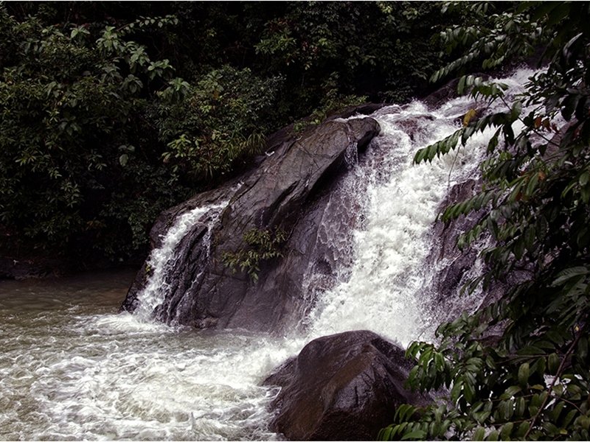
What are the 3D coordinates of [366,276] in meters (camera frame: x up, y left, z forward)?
(-0.77, -0.99, 7.17)

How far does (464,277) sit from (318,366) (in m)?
2.28

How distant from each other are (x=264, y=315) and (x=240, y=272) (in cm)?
76

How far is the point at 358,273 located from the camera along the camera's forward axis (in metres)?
7.26

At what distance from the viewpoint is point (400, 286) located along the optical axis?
6.86 meters

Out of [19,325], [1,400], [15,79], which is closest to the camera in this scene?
[1,400]

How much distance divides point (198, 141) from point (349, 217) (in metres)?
3.43

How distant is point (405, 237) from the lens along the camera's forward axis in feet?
23.5

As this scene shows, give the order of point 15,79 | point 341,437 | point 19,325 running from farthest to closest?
point 15,79, point 19,325, point 341,437

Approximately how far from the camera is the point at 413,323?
6.45 metres

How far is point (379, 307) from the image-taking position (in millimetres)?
6859

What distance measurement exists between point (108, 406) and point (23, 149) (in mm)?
5580

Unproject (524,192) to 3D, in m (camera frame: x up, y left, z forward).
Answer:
(0.12, -0.94, 2.13)

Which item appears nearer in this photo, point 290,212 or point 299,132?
point 290,212

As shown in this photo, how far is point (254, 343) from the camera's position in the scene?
672cm

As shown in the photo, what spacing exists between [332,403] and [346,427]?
22 centimetres

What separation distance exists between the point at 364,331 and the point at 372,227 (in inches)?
98.1

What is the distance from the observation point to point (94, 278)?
9.61 metres

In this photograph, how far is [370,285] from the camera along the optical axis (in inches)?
279

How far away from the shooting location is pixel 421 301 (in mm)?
6543

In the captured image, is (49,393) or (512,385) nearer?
(512,385)

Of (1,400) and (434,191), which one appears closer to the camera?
(1,400)

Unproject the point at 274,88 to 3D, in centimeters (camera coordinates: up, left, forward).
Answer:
(269, 41, 1052)
